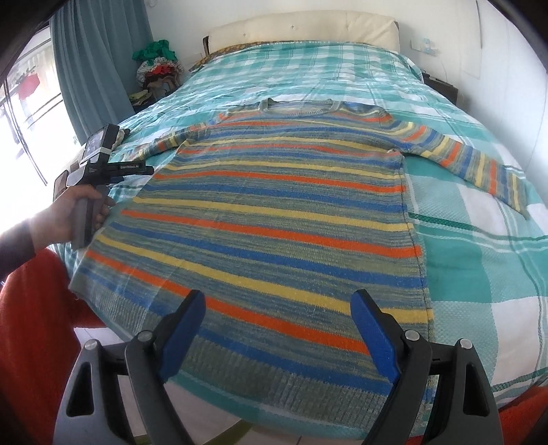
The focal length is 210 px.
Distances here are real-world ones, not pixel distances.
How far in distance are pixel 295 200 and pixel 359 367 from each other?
164 millimetres

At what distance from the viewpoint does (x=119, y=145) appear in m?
0.578

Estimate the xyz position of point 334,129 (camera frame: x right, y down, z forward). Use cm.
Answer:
(9.3, -17.2, 30.5)

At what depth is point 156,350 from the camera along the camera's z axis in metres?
0.061

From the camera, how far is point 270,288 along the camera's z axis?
0.157m

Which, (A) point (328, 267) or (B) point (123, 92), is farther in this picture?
(B) point (123, 92)

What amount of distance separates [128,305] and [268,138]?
0.987 feet

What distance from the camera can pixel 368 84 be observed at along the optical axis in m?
0.587

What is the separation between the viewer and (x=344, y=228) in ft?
0.601

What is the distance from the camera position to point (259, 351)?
0.421 ft

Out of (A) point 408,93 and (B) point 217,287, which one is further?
(A) point 408,93

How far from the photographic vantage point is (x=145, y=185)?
0.289m

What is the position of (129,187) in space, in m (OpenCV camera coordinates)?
(-0.273, -0.089, 0.314)

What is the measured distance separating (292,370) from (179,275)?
12.4 centimetres

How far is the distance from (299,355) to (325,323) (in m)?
0.029

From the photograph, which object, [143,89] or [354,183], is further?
[143,89]

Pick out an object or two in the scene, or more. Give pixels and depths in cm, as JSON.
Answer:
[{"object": "sweater", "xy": [274, 223], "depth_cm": 19.8}]

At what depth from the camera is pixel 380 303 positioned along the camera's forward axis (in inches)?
5.34
